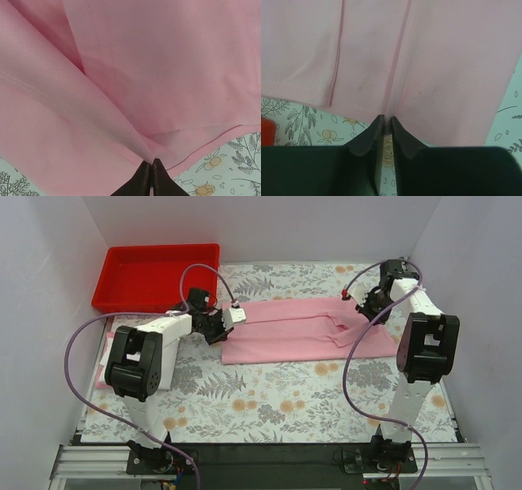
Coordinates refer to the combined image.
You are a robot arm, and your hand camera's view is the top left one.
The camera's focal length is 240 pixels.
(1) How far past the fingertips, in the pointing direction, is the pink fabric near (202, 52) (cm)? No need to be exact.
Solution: About 6 centimetres.
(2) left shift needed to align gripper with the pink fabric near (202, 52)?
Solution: Nope.
